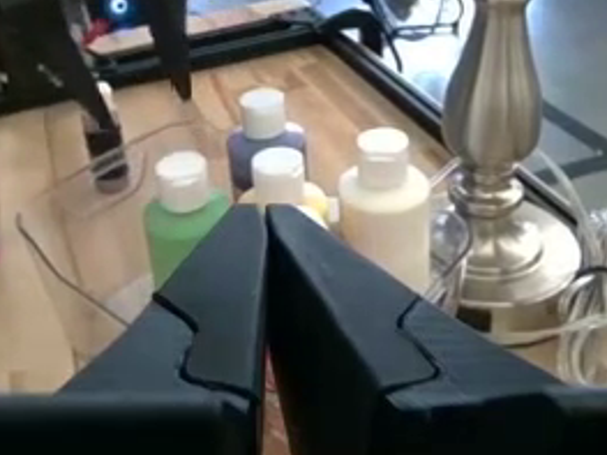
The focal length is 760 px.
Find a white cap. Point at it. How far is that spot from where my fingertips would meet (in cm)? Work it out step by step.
Where the fingertips would meet: at (278, 247), depth ≈ 10.9 cm
White cap: at (181, 169), depth ≈ 39.6 cm
Forward = object depth - fingertip depth = 39.6 - 10.9 = 28.7 cm
Right of the fingertips ≈ -2.3 cm
Down from the fingertips ≈ 0.8 cm
Total distance = √(forward² + right² + down²) = √(28.7² + (-2.3)² + 0.8²) = 28.8 cm
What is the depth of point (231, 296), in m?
0.076
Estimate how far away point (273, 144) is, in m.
0.459
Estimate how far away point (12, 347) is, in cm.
52.8
